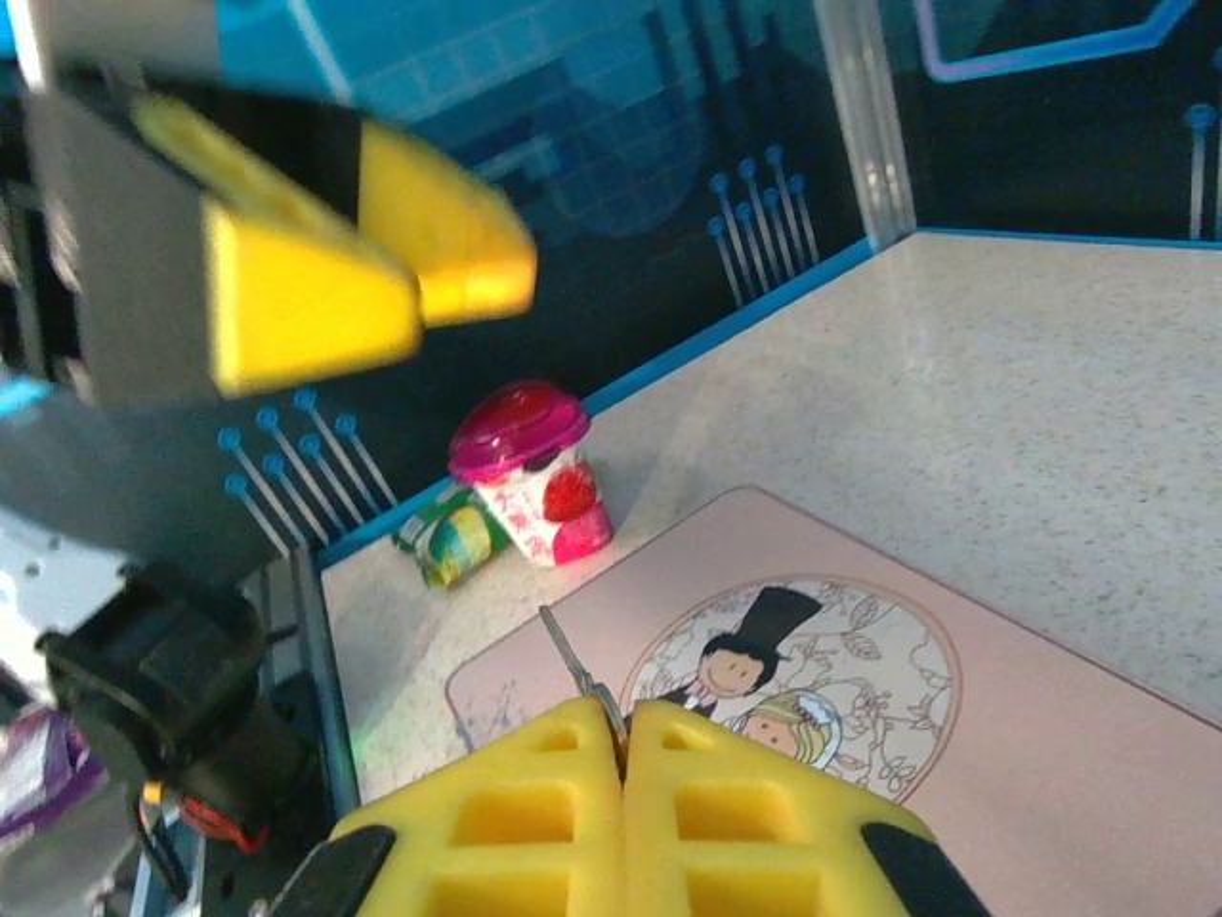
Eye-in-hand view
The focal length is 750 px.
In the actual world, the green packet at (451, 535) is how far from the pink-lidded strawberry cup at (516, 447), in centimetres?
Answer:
12.7 cm.
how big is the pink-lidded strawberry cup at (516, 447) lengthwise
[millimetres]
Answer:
129 mm.
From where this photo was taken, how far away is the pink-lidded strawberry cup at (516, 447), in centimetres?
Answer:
47.0 cm.
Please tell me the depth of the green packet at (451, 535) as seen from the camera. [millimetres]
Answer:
561 mm.
